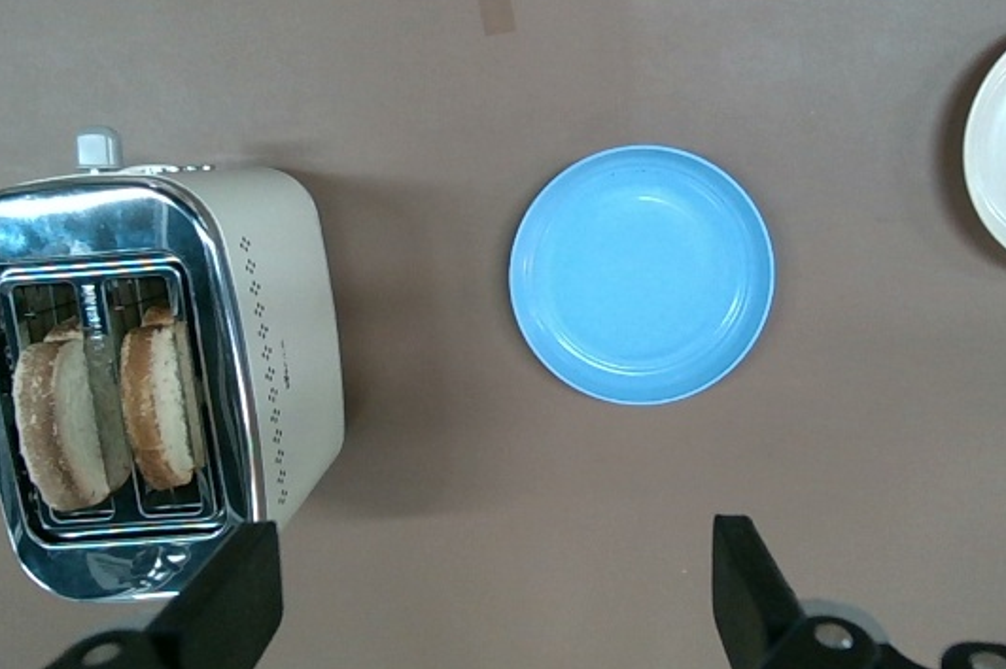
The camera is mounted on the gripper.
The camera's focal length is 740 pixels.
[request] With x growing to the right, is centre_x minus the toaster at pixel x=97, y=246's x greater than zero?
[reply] yes
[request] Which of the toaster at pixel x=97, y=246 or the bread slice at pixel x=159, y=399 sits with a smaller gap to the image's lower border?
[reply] the bread slice
